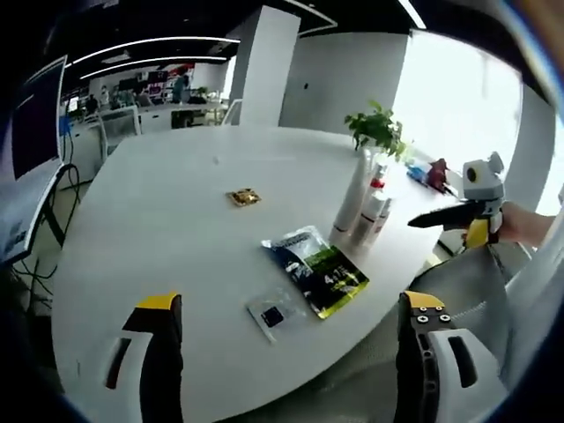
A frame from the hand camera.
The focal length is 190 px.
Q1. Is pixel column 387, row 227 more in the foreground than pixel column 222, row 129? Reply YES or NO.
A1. YES

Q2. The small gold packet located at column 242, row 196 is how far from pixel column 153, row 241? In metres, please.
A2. 0.219

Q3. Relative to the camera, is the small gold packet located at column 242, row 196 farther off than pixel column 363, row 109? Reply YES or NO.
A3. NO

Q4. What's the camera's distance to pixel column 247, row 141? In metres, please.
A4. 0.811

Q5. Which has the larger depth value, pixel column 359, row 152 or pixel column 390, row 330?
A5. pixel column 359, row 152

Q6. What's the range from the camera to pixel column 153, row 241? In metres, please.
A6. 0.260

